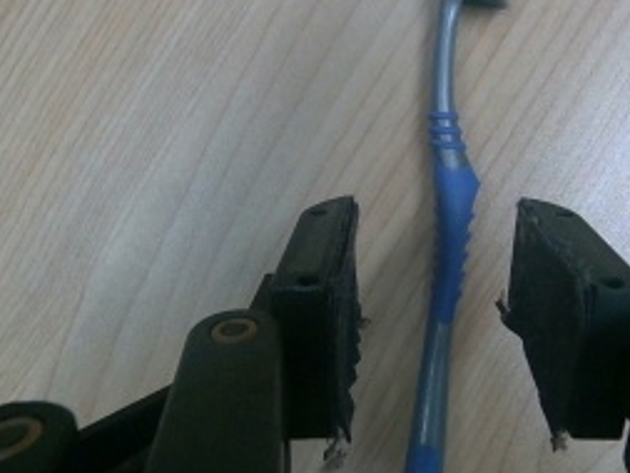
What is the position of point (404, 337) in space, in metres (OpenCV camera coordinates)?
(0.024, 0.026, 0.139)

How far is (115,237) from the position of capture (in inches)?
6.06

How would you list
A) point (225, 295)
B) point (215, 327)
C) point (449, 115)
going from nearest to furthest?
1. point (215, 327)
2. point (449, 115)
3. point (225, 295)

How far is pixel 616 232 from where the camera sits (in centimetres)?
12.7

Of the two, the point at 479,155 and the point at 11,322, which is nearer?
the point at 479,155

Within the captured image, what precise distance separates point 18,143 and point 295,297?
0.118 meters

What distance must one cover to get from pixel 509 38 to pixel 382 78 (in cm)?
3.4

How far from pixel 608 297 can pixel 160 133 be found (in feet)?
0.393

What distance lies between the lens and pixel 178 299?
5.95 inches

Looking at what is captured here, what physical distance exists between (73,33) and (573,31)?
13.2cm

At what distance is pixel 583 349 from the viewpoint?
0.233ft

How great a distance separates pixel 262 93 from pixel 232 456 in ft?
0.352

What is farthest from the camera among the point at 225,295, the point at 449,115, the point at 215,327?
the point at 225,295

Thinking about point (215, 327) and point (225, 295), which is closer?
point (215, 327)

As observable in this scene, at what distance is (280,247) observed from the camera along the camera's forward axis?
5.70 inches

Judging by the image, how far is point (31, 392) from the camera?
0.528 feet

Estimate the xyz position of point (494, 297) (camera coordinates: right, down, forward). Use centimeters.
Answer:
(4.6, 1.6, 13.4)

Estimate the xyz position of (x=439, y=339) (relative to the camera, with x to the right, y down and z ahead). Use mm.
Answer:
(31, 26, 132)

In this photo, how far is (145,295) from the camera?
0.502 feet

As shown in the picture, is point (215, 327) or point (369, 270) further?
point (369, 270)

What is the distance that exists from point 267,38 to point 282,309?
91 mm

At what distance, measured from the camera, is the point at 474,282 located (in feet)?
0.442

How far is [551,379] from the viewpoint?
8.1cm
